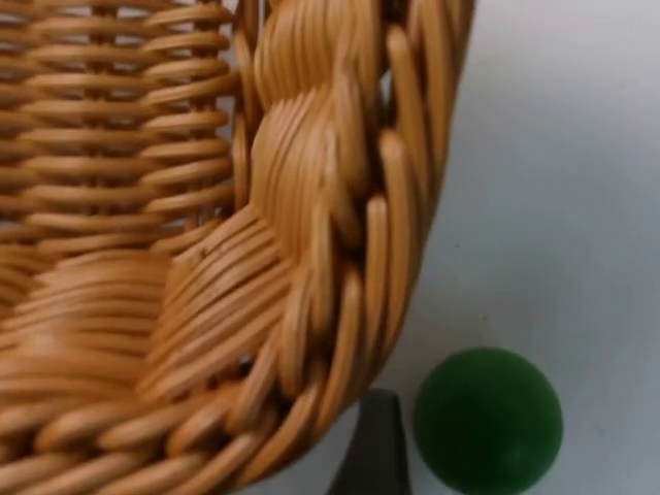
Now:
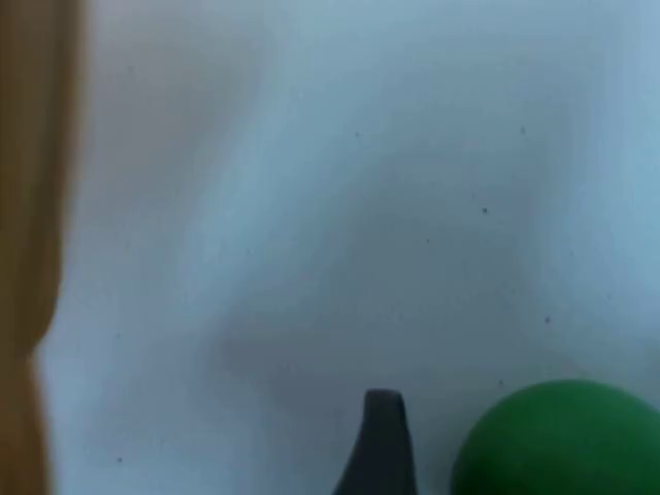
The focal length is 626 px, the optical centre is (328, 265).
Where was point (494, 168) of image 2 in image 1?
[466, 226]
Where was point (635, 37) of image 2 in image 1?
[561, 161]
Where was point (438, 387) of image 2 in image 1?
[413, 356]
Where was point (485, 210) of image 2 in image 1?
[457, 251]
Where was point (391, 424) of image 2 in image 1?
on the gripper
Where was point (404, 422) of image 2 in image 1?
on the gripper
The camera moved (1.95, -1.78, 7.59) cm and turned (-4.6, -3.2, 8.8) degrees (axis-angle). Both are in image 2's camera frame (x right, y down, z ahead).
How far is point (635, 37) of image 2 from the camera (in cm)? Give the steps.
Match in image 1: (561, 161)
Lens distortion: small
Without the rotation = (561, 161) rotated by (4.6, 3.2, -8.8) degrees = (583, 67)
Disparity in x = 583 - 635 = -52 px
Pixels from centre = 583 - 328 = 255 px
Depth = (focal length · move right - pixels from centre · move ahead) / disparity = (626 · 1.95 - 255 · 7.59) / (-52) = (1220.7 - 1935.45) / (-52) = -714.75 / (-52) = 13.7 cm
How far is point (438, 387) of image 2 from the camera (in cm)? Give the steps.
Match in image 1: (413, 356)
Lens distortion: small
Without the rotation = (413, 356) rotated by (4.6, 3.2, -8.8) degrees = (457, 289)
Disparity in y = 289 - 387 = -98 px
Pixels from centre = 289 - 265 = 24 px
Depth = (focal length · move down - pixels from centre · move ahead) / disparity = (626 · (-1.78) - 24 · 7.59) / (-98) = (-1114.28 - 182.16) / (-98) = -1296.44 / (-98) = 13.2 cm
